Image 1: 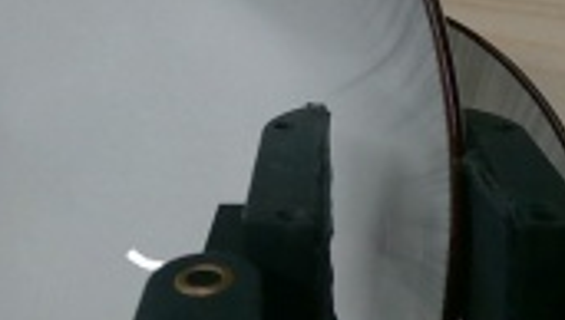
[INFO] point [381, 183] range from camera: 4 inches
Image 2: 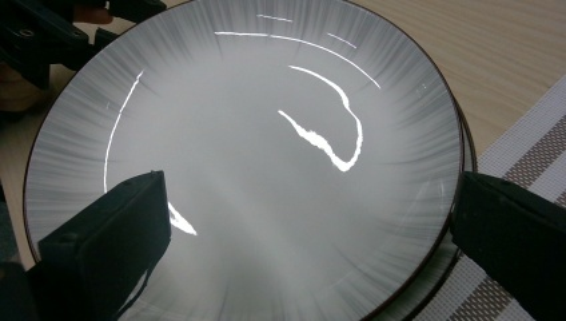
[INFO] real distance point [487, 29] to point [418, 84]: 4 inches
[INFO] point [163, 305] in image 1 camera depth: 3 inches
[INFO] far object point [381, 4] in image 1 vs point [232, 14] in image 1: Point [232, 14] in image 1
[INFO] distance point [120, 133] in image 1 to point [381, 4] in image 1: 3 inches
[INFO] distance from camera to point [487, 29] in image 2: 8 inches
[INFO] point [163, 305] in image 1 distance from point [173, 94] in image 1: 4 inches
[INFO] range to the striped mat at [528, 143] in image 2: 6 inches
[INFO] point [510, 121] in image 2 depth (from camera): 6 inches
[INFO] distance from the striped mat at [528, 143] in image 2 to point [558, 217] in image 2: 5 inches
